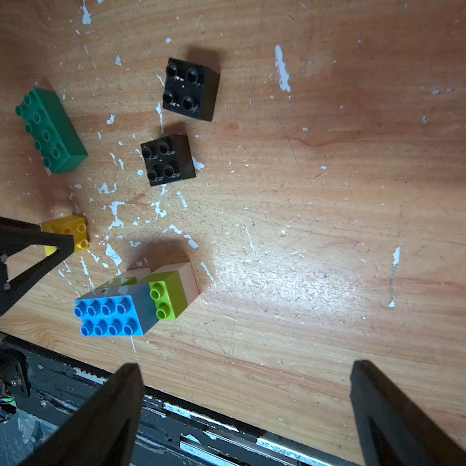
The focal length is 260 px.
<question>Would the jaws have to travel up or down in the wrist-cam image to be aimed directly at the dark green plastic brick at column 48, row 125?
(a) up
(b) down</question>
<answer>(a)</answer>
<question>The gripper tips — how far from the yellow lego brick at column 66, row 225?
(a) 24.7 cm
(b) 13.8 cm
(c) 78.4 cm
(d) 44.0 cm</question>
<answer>(a)</answer>
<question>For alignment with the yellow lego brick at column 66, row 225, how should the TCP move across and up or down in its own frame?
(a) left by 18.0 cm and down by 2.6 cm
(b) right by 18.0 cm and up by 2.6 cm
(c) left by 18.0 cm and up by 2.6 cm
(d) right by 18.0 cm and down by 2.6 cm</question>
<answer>(a)</answer>
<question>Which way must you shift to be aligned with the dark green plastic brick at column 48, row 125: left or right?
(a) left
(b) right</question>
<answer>(a)</answer>
